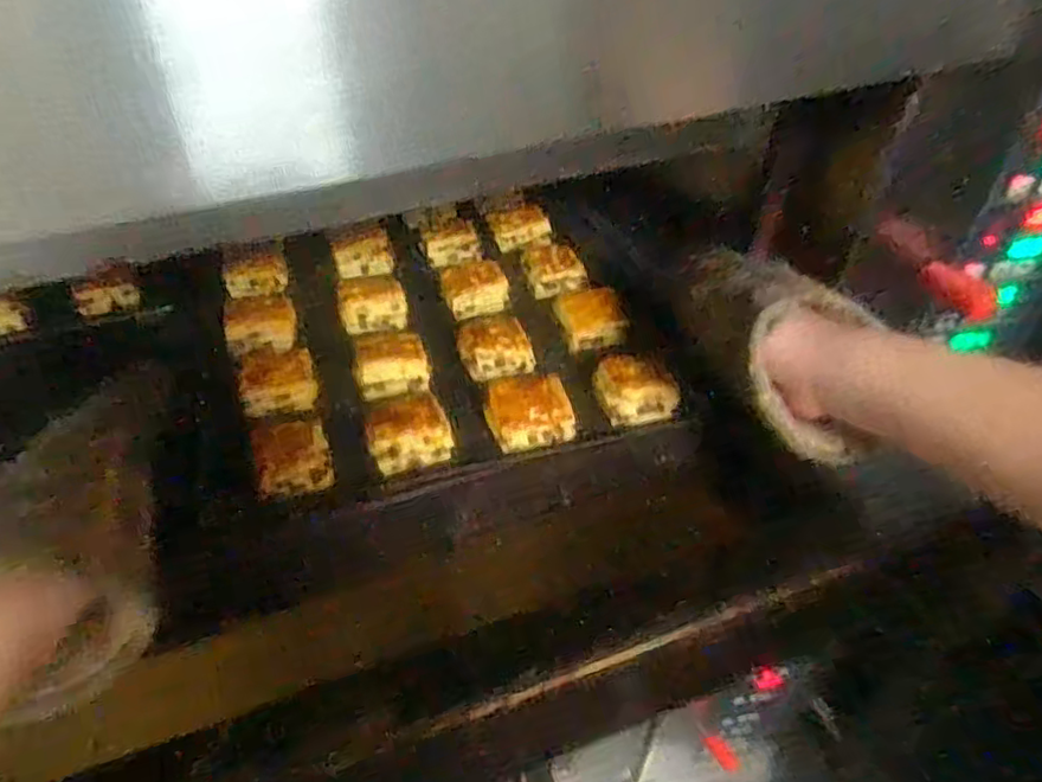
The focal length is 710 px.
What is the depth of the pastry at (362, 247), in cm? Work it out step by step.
Edge pixels: (330, 250), (393, 250)
Physical span ≈ 6.9 cm
Span in pixels = 393 − 330 = 63 px
Distance = focal length × physical span ÷ span in pixels = 710 × 6.9 ÷ 63 = 77.8 cm
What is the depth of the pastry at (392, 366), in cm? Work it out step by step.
Edge pixels: (353, 368), (431, 368)
Physical span ≈ 6.9 cm
Span in pixels = 431 − 353 = 78 px
Distance = focal length × physical span ÷ span in pixels = 710 × 6.9 ÷ 78 = 62.8 cm
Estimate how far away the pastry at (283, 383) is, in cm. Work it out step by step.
Edge pixels: (237, 384), (319, 384)
Physical span ≈ 7.0 cm
Span in pixels = 319 − 237 = 82 px
Distance = focal length × physical span ÷ span in pixels = 710 × 7.0 ÷ 82 = 60.6 cm
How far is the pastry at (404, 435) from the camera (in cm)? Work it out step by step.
Edge pixels: (366, 444), (451, 424)
Physical span ≈ 6.9 cm
Span in pixels = √((451 − 366)² + (444 − 424)²) = 87 px
Distance = focal length × physical span ÷ span in pixels = 710 × 6.9 ÷ 87 = 56.3 cm
